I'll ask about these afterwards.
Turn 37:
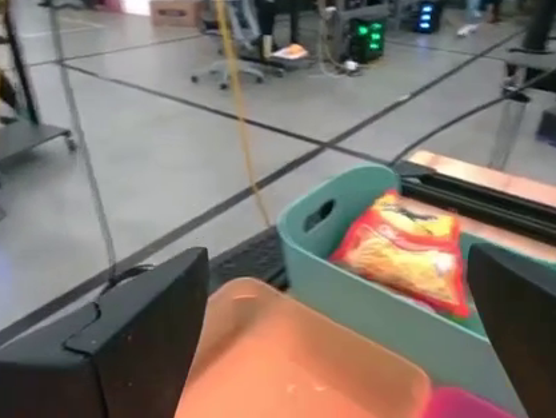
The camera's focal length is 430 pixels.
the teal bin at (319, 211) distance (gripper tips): 335 mm
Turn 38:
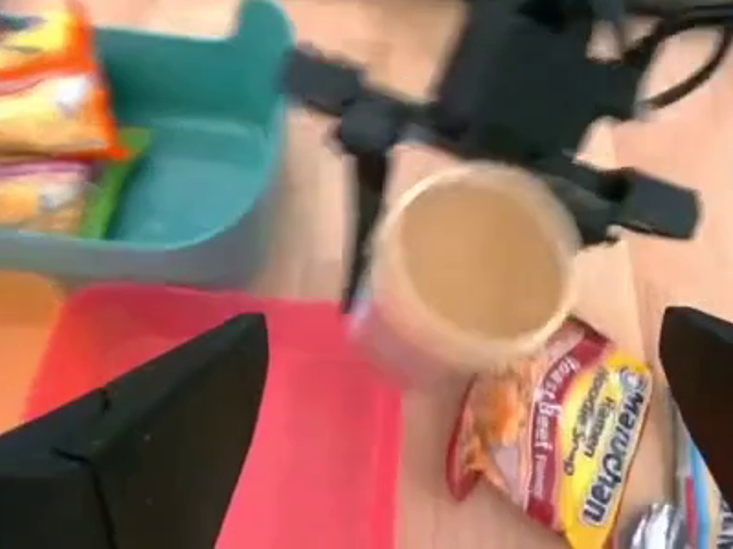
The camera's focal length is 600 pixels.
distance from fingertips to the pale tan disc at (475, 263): 80 mm
